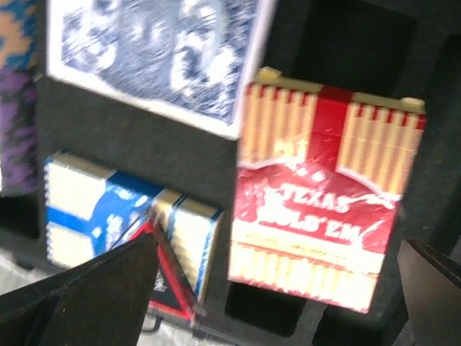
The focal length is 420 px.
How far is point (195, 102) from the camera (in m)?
0.17
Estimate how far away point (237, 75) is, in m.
0.16
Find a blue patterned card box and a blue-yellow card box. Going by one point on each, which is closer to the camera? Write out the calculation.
Blue patterned card box: at (152, 37), depth ≈ 16.1 cm
Blue-yellow card box: at (119, 219), depth ≈ 20.6 cm
Comparison: 16.1 < 20.6
Answer: blue patterned card box
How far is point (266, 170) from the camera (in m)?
0.16
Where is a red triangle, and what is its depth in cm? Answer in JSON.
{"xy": [166, 281], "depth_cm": 20.8}
